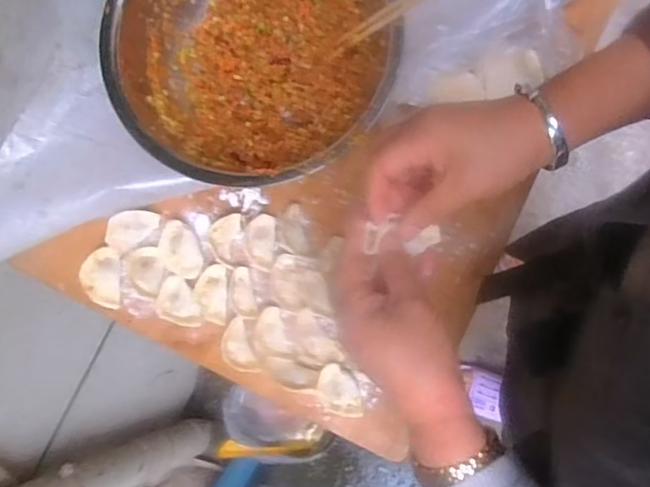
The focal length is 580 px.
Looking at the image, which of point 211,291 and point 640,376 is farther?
point 211,291

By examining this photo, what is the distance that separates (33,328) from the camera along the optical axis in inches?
30.84

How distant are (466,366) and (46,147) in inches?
41.35

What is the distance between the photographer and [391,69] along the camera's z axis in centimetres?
53.0

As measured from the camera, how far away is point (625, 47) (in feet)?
1.13

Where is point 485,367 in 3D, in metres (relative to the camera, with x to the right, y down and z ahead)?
(0.389, 0.297, 1.362)

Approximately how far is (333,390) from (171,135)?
29.9cm

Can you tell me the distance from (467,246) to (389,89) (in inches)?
7.18

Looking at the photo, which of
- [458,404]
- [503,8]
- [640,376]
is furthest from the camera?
[503,8]

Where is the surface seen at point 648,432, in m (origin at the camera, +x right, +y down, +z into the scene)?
(0.133, 0.078, 0.226)

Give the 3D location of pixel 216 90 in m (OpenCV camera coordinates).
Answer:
(-0.112, -0.163, 0.624)

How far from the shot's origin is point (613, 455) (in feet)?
0.80

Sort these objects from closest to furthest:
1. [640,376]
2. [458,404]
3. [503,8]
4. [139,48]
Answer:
[640,376] → [458,404] → [503,8] → [139,48]

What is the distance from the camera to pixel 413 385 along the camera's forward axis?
34.9cm

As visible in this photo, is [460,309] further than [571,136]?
Yes

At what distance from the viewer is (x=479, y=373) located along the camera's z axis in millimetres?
1350

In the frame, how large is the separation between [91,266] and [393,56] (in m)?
0.37

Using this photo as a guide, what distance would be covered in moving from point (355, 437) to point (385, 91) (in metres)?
0.34

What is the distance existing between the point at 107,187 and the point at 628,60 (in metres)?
0.49

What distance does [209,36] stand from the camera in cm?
63.2

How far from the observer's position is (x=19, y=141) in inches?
24.08

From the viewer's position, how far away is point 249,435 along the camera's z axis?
1128 millimetres
